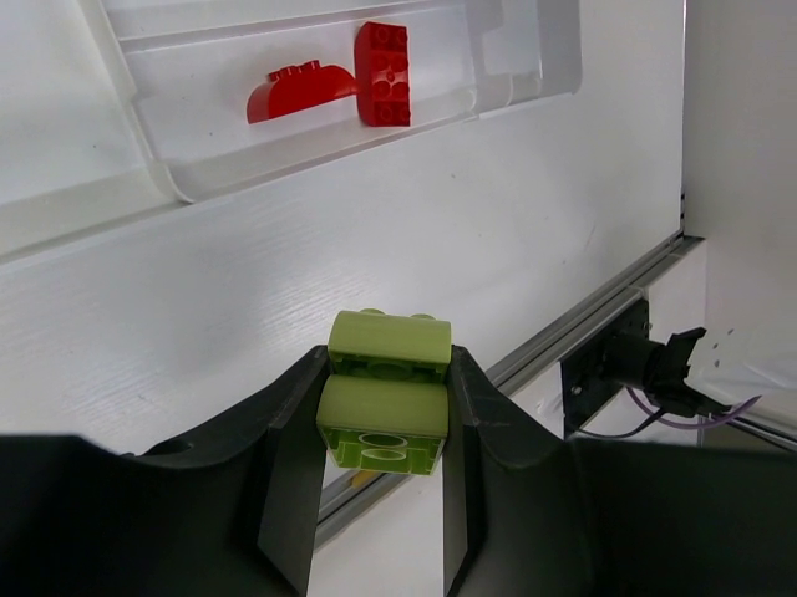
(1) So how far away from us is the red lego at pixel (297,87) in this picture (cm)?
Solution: 27.4 cm
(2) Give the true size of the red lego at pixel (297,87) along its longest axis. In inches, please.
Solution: 2.4 in
